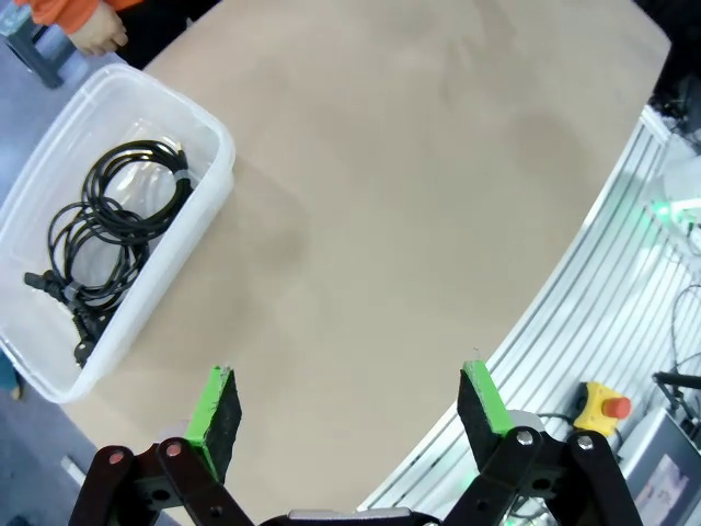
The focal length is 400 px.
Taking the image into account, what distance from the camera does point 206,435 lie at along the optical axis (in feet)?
0.327

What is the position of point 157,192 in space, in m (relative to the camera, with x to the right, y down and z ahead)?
(-0.233, -0.095, 0.439)

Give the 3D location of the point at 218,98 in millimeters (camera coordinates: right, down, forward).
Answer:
(-167, -221, 459)

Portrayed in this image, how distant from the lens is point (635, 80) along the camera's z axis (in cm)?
50.2

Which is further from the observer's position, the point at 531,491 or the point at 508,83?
the point at 508,83

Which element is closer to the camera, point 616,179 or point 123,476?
point 123,476

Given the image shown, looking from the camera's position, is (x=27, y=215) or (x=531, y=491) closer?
(x=531, y=491)

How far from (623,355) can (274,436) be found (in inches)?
24.88

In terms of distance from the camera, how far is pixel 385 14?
482 millimetres

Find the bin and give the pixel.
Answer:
(216,145)

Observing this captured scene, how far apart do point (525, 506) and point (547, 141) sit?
0.576 metres

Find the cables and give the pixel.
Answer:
(107, 226)

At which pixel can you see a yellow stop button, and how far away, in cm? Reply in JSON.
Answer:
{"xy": [604, 408], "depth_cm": 53.0}

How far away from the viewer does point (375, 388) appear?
43.9cm

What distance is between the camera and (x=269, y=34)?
1.544 ft

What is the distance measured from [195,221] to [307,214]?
0.444ft

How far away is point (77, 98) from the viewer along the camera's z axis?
334 mm

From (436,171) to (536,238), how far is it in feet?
0.502

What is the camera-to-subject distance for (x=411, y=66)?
47.6cm

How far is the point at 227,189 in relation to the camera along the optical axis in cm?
41.8
